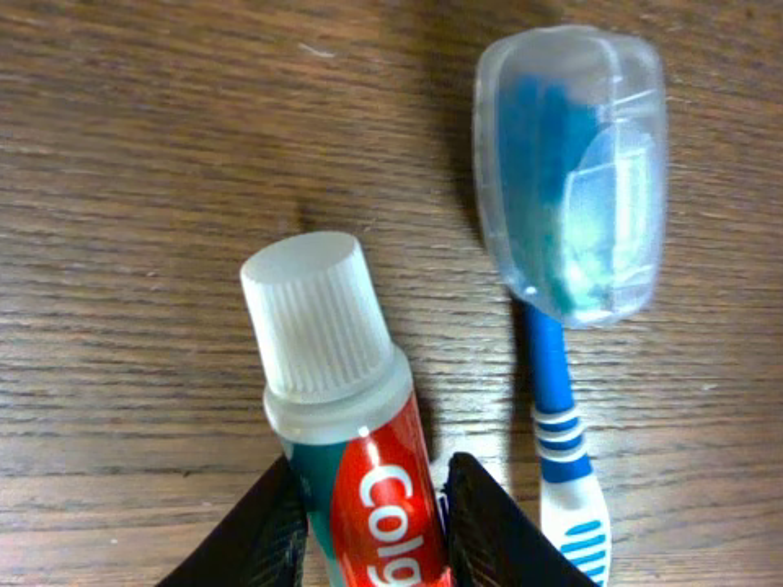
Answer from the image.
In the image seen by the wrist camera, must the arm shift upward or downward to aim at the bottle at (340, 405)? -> up
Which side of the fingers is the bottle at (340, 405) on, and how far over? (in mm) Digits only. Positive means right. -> -4
